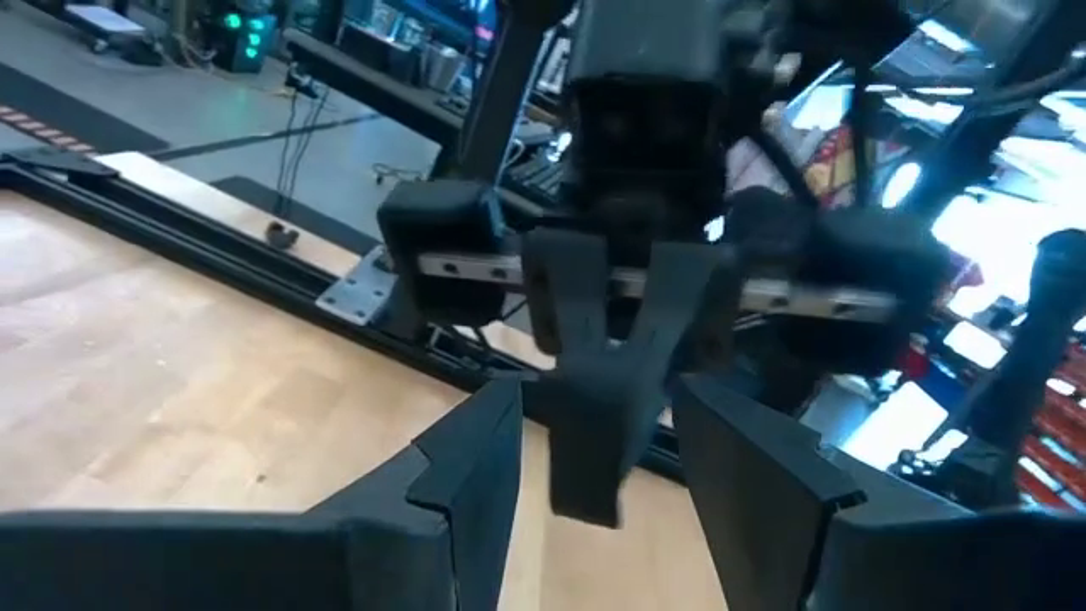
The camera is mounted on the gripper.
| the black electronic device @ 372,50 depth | 106 centimeters |
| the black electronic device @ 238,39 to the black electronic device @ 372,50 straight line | 375 centimeters |
